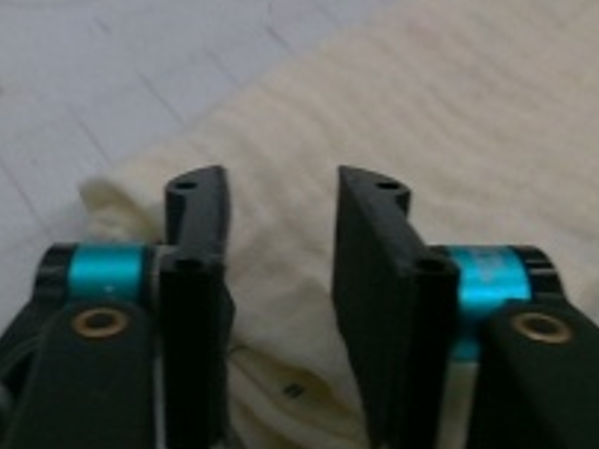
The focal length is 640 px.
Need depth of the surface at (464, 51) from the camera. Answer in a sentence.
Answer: The camera is separated from the surface at (464, 51) by 172 mm.
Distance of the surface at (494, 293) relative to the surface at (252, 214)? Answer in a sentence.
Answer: The distance separating the surface at (252, 214) and the surface at (494, 293) is roughly 48 mm.
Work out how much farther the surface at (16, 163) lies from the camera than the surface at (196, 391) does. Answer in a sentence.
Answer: The difference in camera distance, the surface at (16, 163) minus the surface at (196, 391), is 54 mm.
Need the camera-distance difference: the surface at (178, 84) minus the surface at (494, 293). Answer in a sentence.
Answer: The additional distance from the camera to the surface at (178, 84), beyond the surface at (494, 293), is 72 mm.
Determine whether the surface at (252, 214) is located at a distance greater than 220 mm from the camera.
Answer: No
